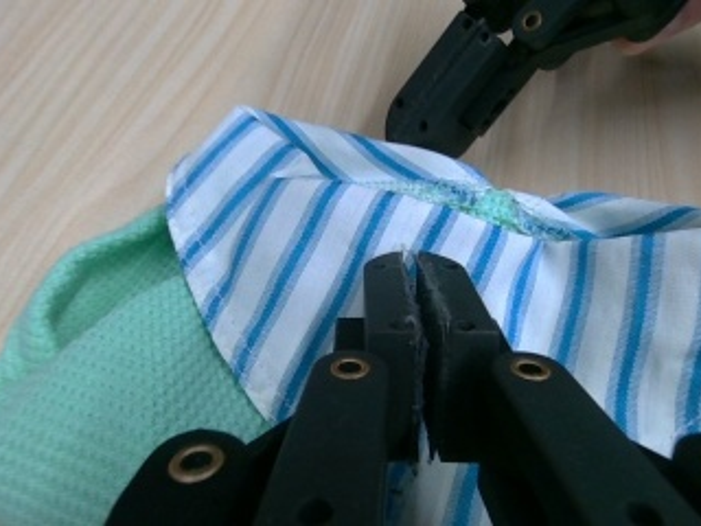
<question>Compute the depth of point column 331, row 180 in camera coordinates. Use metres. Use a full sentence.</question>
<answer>Looking through the camera, point column 331, row 180 is about 0.120 m away.</answer>
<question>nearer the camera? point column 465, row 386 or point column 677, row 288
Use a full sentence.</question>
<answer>Of the two, point column 465, row 386 and point column 677, row 288, the one nearest the camera is point column 465, row 386.</answer>
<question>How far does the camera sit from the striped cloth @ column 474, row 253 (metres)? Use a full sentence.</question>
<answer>From the viewpoint of this photo, the striped cloth @ column 474, row 253 is 0.110 m away.</answer>
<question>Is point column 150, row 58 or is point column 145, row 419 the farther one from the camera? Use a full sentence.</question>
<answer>Between point column 150, row 58 and point column 145, row 419, the more distant from the lens is point column 150, row 58.</answer>
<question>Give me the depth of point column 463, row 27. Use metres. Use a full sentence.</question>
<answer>The distance between the lens and point column 463, row 27 is 0.129 m.</answer>
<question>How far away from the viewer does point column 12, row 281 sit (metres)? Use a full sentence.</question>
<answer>Point column 12, row 281 sits 0.143 m from the camera.</answer>
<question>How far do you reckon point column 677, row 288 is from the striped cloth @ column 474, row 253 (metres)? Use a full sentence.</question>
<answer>The vector from point column 677, row 288 to the striped cloth @ column 474, row 253 has a length of 0.046 m.</answer>
